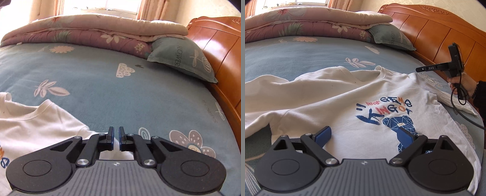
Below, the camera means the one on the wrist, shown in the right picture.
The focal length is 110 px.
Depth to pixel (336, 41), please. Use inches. roughly 22.8 inches
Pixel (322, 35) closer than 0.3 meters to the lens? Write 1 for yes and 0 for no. 0
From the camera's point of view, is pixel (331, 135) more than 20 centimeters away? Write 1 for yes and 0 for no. 0
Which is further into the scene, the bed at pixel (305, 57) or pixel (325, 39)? pixel (325, 39)
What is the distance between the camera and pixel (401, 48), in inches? roughly 34.0 inches
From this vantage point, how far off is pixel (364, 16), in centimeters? roughly 69.1 centimeters
